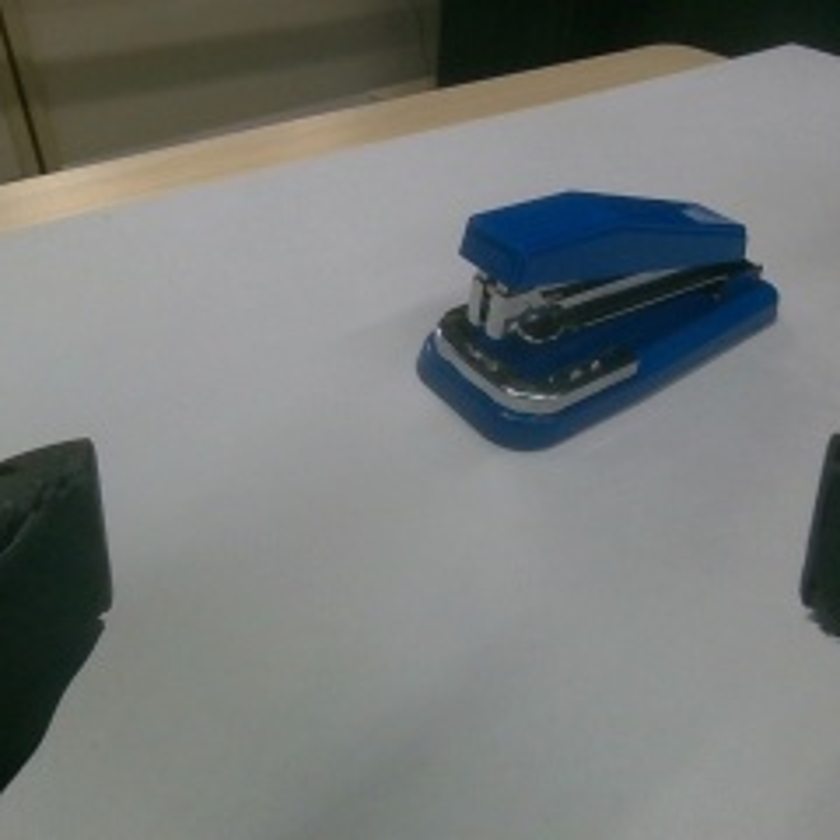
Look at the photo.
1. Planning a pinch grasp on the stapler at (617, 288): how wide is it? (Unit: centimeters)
Probably around 6.9 cm.
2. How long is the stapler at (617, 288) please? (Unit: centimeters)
Estimated 11.6 cm.
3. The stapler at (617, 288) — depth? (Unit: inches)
Roughly 9.5 in from the viewpoint.
